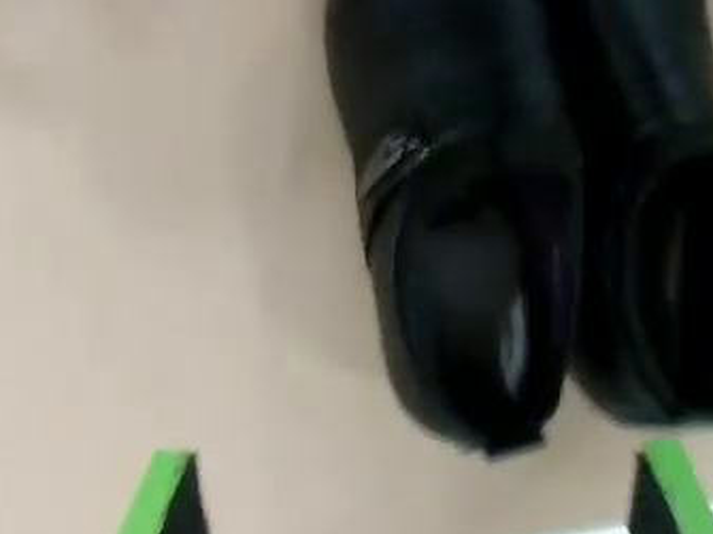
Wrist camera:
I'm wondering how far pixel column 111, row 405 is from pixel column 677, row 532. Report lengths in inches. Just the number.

11.3

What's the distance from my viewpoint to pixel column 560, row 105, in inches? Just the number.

10.3

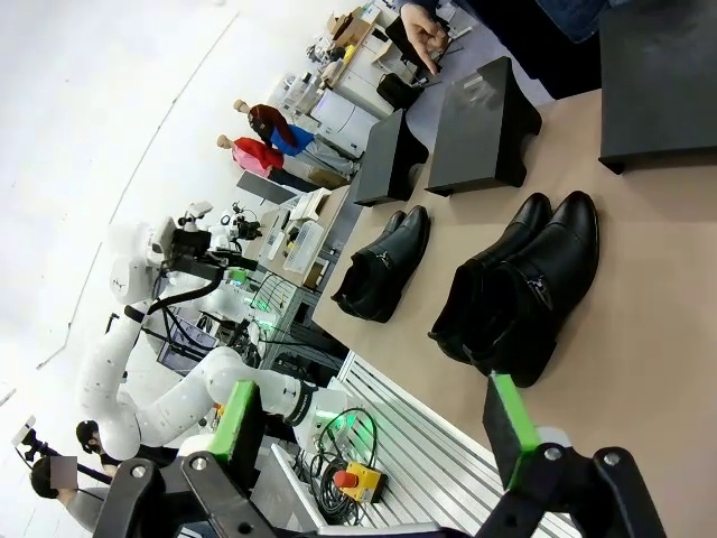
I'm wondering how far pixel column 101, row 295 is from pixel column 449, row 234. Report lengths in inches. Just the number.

144.2

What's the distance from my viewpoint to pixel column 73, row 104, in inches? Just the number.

115.0

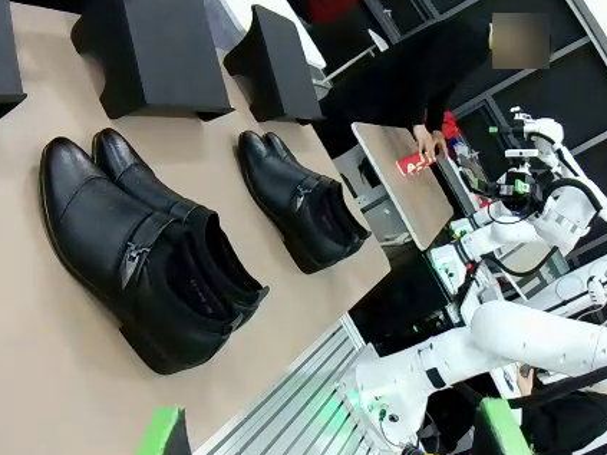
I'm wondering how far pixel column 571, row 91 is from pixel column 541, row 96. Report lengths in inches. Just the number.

11.3

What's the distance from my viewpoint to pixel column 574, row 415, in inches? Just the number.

81.6

